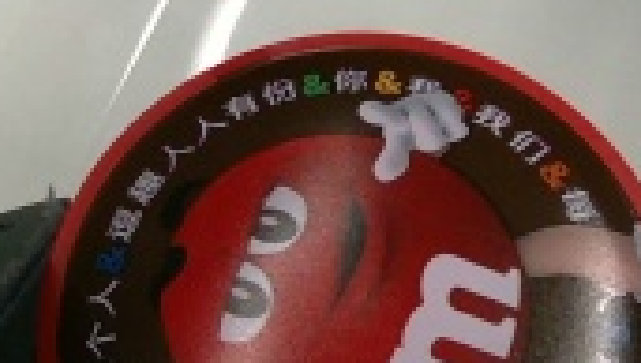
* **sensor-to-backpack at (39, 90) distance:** Not found
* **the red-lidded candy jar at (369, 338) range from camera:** 7 cm
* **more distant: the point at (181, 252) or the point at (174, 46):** The point at (174, 46)
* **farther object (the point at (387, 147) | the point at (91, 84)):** The point at (91, 84)
